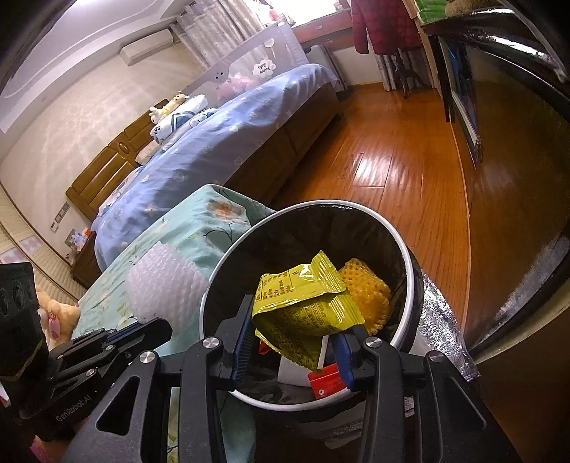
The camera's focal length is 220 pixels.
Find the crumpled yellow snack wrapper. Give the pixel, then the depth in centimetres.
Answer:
column 306, row 306, 9.6 cm
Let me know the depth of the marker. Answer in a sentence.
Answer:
The camera can't see the marker from here.
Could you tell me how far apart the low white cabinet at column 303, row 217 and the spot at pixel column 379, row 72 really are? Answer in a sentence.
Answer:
No low white cabinet in view, so I can't say.
